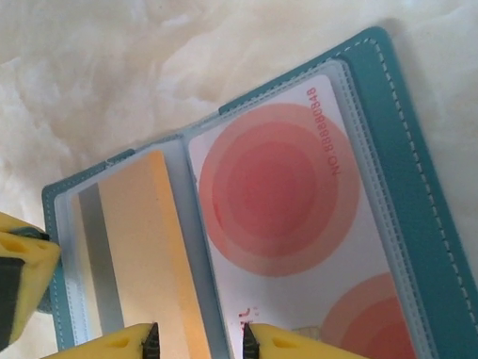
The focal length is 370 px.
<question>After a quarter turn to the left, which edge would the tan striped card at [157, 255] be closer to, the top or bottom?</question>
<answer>Bottom.</answer>
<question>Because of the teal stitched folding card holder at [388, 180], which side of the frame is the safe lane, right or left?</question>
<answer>Left.</answer>
